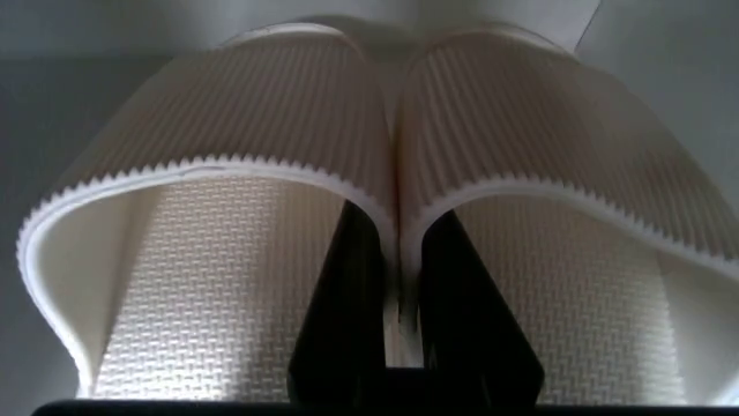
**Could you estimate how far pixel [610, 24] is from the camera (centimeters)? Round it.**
19

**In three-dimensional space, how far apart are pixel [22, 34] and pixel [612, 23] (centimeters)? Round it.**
35

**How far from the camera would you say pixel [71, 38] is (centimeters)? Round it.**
25

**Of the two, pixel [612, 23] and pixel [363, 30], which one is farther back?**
pixel [363, 30]

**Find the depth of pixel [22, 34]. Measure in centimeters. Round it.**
24

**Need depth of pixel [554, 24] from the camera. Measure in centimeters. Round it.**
23

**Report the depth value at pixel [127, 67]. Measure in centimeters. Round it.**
25

